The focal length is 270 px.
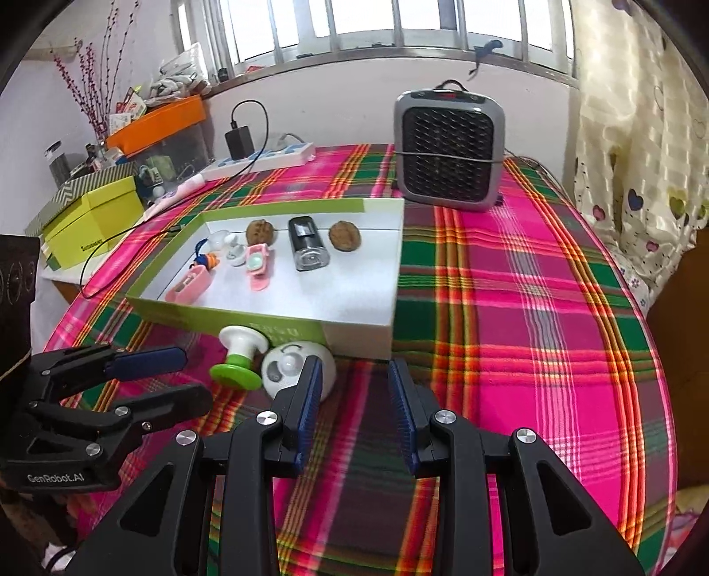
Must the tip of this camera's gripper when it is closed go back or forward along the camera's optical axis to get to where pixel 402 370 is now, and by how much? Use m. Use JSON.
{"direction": "back", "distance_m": 0.021}

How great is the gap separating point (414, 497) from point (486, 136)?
28.8 cm

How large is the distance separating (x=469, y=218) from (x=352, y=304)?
16.5 cm

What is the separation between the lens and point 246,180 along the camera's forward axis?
439 millimetres

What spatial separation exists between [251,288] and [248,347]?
0.262 ft

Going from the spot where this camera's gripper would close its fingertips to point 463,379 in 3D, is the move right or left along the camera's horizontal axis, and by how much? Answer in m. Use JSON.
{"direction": "right", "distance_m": 0.065}

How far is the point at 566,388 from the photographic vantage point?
5.08 inches

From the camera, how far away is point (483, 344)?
163 millimetres

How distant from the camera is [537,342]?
0.157 meters

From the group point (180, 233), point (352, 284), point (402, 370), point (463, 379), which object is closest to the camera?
point (402, 370)

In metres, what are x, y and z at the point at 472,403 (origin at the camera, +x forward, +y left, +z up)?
(0.138, -0.069, -0.061)

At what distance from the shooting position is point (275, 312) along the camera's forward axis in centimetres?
20.3

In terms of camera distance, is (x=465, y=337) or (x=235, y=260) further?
(x=235, y=260)

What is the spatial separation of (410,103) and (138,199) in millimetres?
575

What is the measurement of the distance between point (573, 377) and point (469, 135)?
0.225m

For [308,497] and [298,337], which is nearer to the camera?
[308,497]

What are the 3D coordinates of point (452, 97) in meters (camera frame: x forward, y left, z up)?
(0.197, -0.096, 0.192)

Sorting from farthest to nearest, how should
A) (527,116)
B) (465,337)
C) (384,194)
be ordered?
1. (527,116)
2. (384,194)
3. (465,337)

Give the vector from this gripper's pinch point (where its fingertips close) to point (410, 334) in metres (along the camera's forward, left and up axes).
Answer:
(0.048, -0.037, 0.012)

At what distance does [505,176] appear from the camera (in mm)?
354

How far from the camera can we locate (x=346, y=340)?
0.154m

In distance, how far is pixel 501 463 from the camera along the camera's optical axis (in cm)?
6.2

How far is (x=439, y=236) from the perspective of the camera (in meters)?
0.249

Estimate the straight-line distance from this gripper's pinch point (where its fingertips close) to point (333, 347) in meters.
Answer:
0.036

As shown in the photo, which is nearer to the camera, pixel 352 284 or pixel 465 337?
pixel 465 337

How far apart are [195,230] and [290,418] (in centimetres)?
28.6

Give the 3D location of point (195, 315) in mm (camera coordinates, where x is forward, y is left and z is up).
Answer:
(175, 114, -13)
